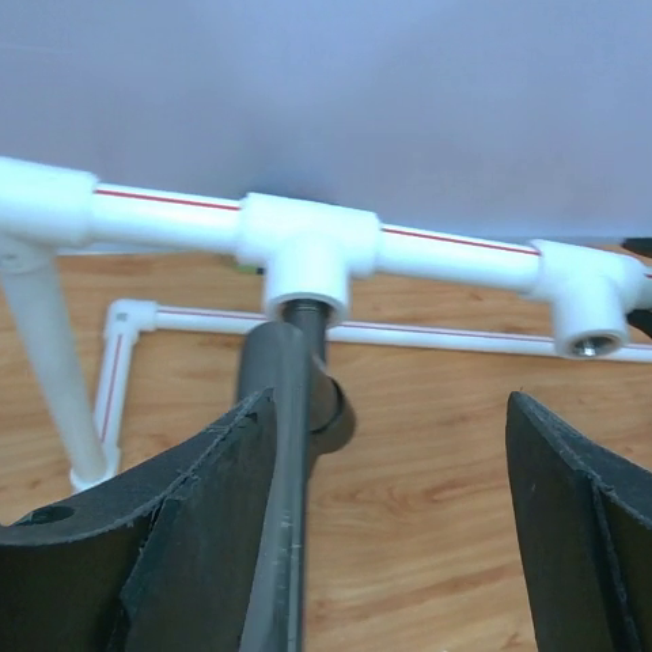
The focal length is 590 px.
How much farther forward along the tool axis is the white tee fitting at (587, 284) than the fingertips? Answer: 12.8 centimetres
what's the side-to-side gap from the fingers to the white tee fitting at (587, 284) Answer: 9.9 centimetres right
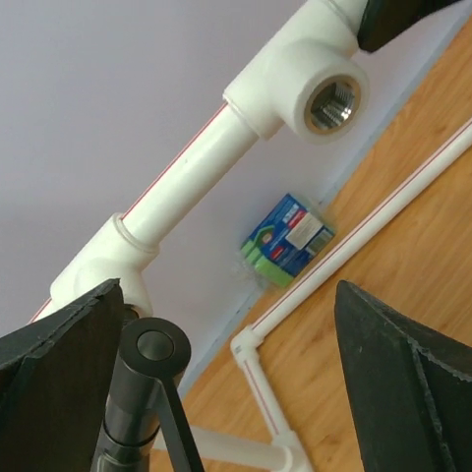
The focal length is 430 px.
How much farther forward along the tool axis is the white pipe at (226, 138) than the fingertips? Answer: 9.0 centimetres
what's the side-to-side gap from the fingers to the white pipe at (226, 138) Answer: 0.2 centimetres left
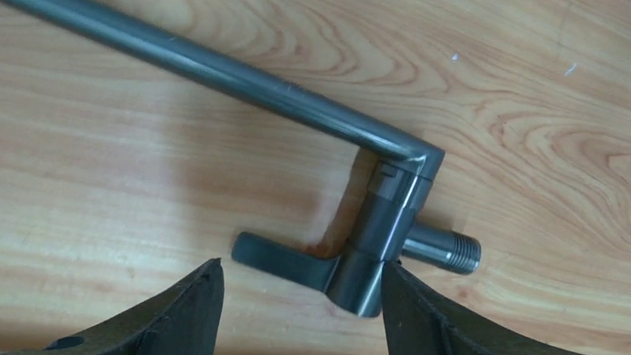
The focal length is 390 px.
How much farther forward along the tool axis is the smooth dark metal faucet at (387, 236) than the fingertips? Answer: 2.6 centimetres
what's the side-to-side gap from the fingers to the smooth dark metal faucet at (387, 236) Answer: 3.8 centimetres right
